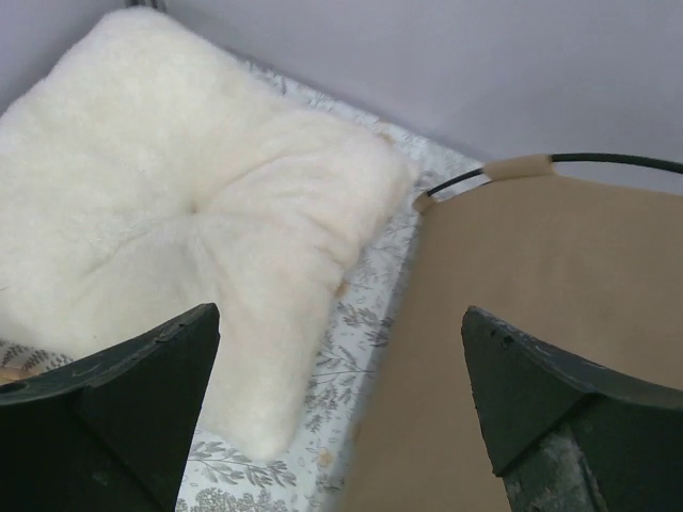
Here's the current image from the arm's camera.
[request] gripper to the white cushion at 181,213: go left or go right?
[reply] left
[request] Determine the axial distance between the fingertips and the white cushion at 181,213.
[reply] 7.5 inches
